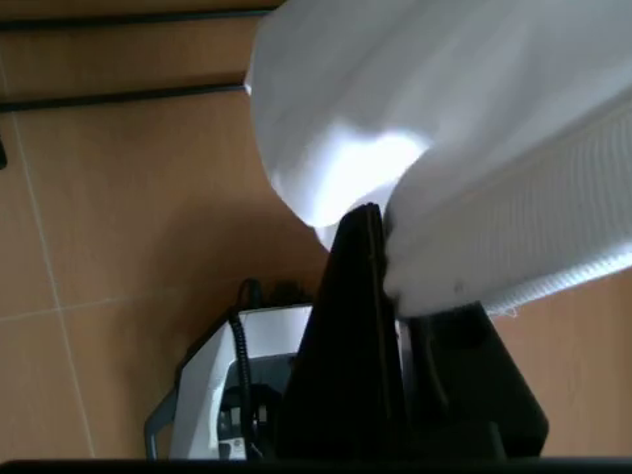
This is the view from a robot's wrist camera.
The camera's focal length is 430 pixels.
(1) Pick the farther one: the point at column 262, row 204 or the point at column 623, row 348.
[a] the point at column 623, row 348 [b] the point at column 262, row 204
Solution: a
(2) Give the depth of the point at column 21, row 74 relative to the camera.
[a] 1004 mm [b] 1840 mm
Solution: a
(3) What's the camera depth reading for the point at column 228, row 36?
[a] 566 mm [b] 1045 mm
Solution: b
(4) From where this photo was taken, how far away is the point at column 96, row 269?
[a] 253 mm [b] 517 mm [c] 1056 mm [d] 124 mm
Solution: c
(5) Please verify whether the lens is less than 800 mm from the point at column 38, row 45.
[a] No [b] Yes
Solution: a
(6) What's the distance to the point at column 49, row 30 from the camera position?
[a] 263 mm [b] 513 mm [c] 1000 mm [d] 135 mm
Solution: c
